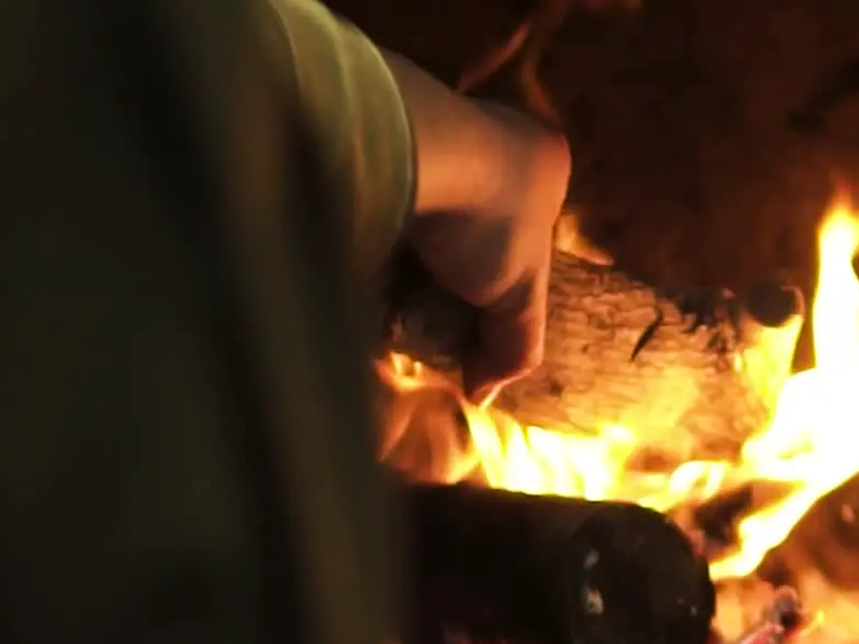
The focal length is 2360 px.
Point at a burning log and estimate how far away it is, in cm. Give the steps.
Position in the image: (623, 353)
Edge pixels: (386, 322), (783, 374)
Size in pixels = √((783 − 386)² + (374 − 322)²) = 400 px
Actual size ≈ 17.0 cm
Distance = focal length × actual size ÷ size in pixels = 2360 × 17.0 ÷ 400 = 100.3 cm
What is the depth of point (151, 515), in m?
0.537
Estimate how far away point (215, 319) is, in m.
0.538
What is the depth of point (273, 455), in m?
0.543
